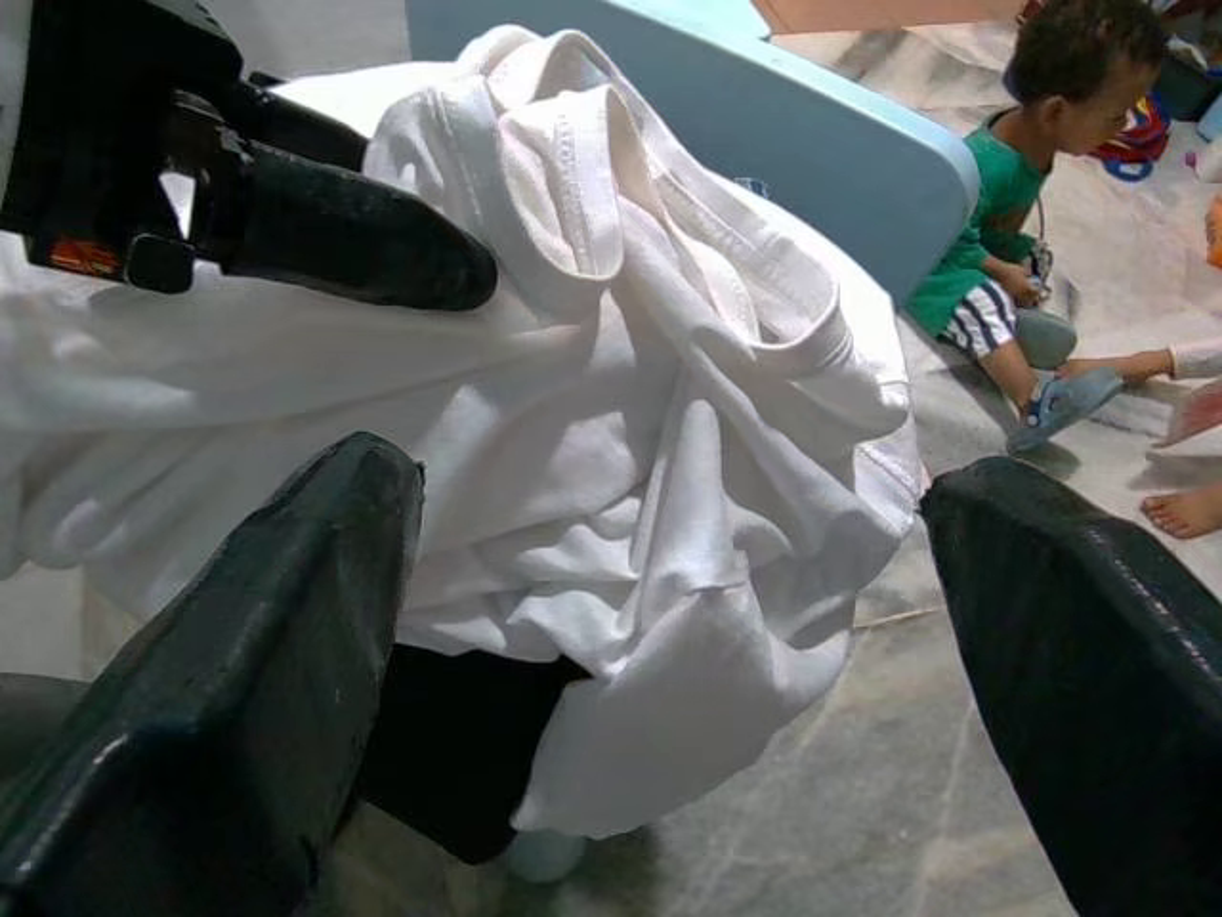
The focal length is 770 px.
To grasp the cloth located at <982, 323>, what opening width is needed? 8.5 centimetres
